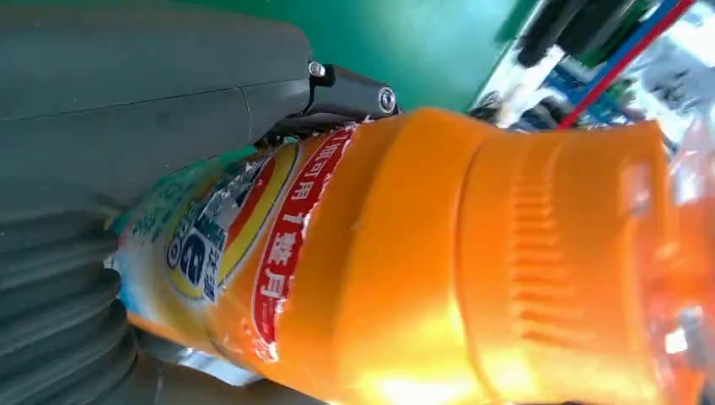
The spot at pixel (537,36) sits 68 centimeters from the camera.
